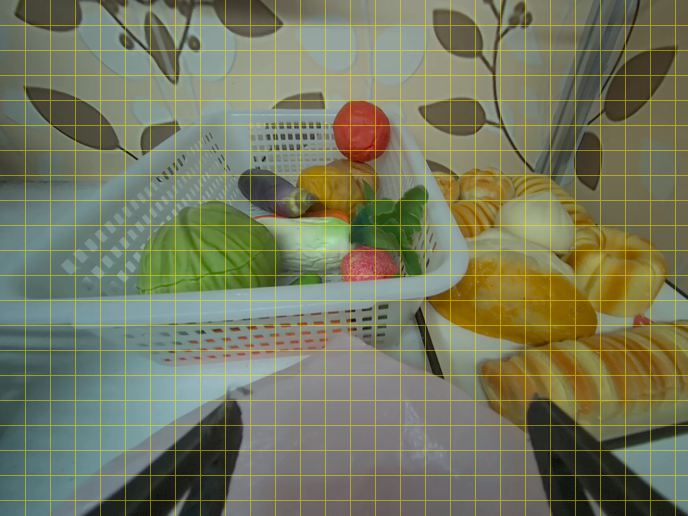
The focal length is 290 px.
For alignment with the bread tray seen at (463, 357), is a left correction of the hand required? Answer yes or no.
no

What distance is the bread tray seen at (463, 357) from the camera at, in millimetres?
234 mm

